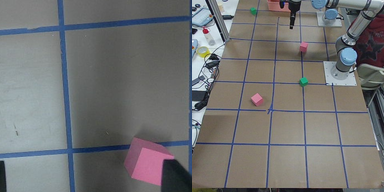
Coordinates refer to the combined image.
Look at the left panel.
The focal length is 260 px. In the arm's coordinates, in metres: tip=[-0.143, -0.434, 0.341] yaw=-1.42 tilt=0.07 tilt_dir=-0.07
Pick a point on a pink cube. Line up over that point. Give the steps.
Pink cube: pixel (148, 161)
Where the gripper would land: (72, 96)
Error right in the picture: about 0.130 m
Error up in the picture: about -0.108 m
Picture right, in the arm's axes = (cos(yaw), sin(yaw)) = (cos(-1.42), sin(-1.42)) = (0.150, -0.989)
Picture up, in the arm's axes = (-sin(yaw), cos(yaw)) = (0.989, 0.150)
Move = error right * picture right + error up * picture up = 0.130 * (0.150, -0.989) + (-0.108) * (0.989, 0.150) = (-0.087, -0.145) m
New position = tip + move = (-0.143, -0.434) + (-0.087, -0.145) = (-0.230, -0.579) m
Distance to move = sqrt((-0.087)^2 + (-0.145)^2) = 0.169 m
Lined up already (within 0.02 m)? 0.169 >= 0.02, so no
